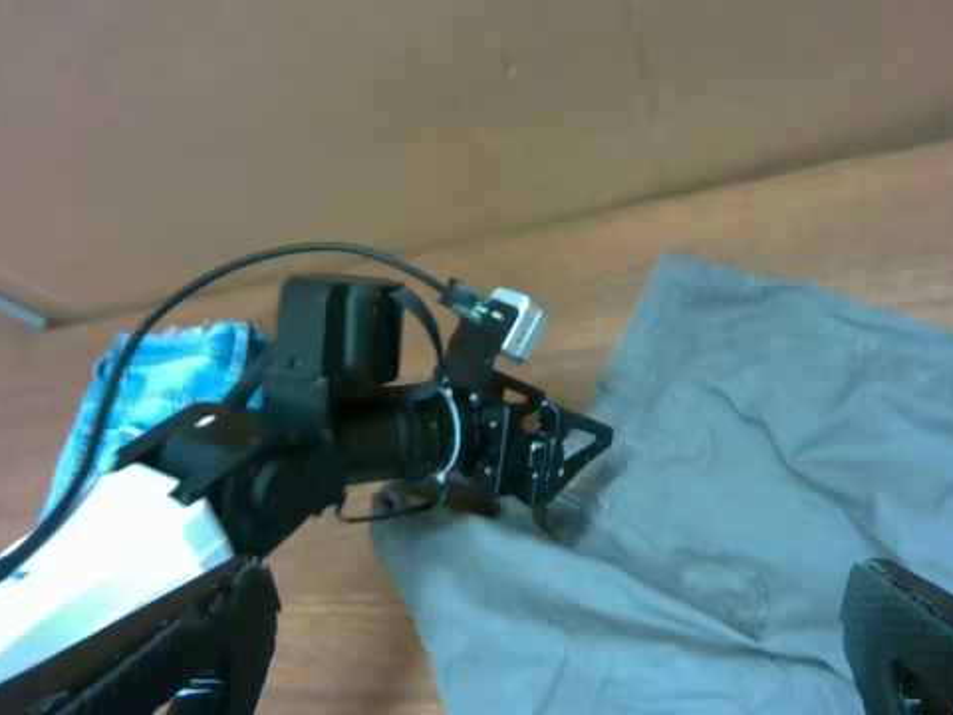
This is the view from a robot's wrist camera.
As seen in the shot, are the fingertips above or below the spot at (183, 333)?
below
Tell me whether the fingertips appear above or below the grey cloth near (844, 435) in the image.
below
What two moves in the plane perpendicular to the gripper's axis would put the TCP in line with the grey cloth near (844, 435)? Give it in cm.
21.5 centimetres to the right; 18.7 centimetres down
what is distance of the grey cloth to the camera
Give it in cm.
48.7 centimetres
